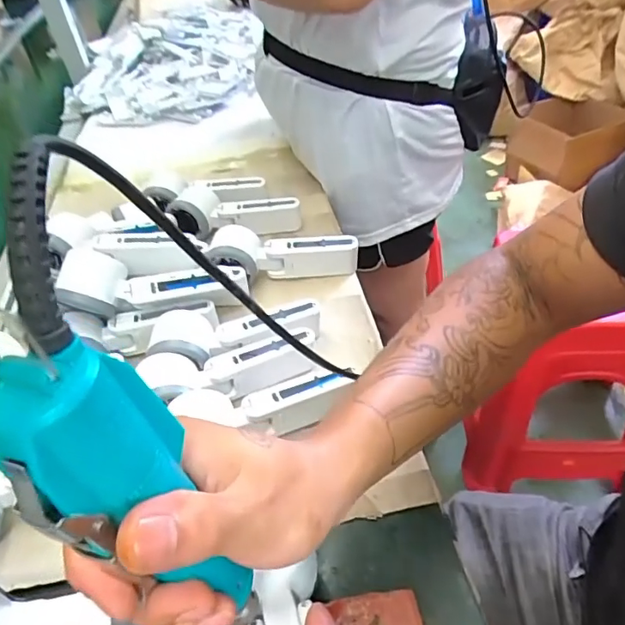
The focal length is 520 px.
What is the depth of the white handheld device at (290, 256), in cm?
59.8
